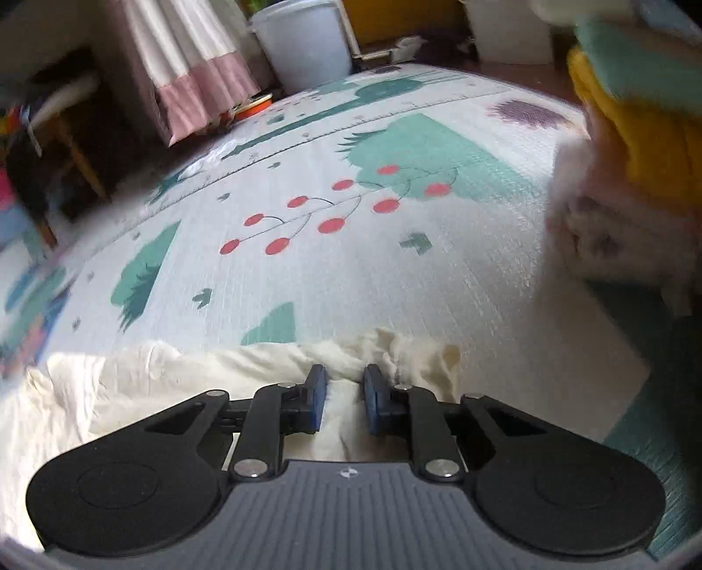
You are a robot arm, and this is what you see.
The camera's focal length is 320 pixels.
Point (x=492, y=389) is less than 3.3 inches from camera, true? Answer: No.
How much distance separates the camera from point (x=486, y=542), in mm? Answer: 36 millimeters.
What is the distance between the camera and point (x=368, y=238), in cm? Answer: 24.8 centimeters.
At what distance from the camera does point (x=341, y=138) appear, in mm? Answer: 450 millimeters.
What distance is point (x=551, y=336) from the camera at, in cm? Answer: 14.6 centimeters.
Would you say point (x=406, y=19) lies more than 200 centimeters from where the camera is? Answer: No.
